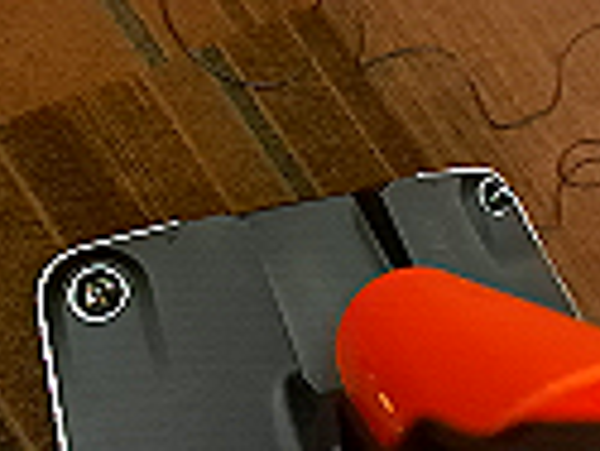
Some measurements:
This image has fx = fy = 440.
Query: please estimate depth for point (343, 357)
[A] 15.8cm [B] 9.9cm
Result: A
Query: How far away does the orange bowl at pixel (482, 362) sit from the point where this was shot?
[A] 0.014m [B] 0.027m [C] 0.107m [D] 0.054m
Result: C
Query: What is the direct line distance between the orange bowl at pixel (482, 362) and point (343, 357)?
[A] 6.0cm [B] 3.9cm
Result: A
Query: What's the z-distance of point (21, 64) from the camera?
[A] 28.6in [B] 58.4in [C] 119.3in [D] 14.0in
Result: A
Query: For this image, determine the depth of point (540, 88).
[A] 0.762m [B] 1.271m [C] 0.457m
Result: B
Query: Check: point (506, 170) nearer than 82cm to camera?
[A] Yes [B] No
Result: B
